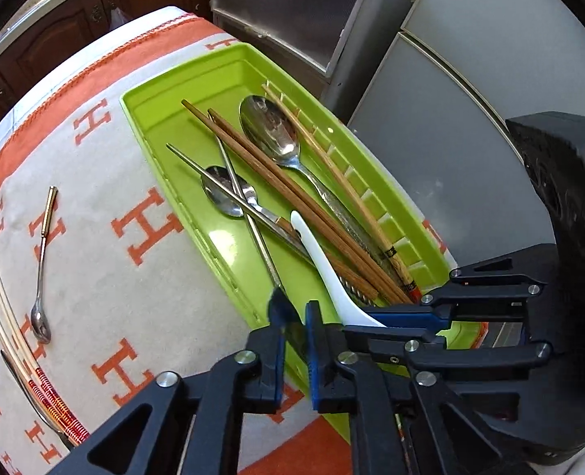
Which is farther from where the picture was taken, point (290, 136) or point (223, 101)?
point (223, 101)

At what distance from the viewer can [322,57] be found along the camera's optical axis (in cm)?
50.8

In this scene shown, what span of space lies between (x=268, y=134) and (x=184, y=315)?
140 millimetres

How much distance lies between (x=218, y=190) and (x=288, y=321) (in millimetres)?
104

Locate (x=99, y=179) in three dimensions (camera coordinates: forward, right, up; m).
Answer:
(0.165, -0.164, 0.051)

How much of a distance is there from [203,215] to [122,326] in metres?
0.101

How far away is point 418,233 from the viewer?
5.85 inches

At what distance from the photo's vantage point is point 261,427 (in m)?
0.138

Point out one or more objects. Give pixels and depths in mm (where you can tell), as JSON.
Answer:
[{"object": "cloth", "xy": [98, 197], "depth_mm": 161}, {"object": "small spoon", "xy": [41, 263]}]

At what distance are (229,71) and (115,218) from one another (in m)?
0.160

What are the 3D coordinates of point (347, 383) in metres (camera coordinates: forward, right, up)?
(0.068, 0.017, -0.046)

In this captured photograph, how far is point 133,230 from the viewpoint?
6.31 inches

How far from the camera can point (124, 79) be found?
19.6 cm

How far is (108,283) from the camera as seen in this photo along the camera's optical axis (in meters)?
0.147

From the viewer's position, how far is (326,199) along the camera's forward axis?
0.183 m

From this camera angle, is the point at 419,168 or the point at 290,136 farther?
the point at 419,168

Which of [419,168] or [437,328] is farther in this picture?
[419,168]

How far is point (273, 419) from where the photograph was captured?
0.462ft
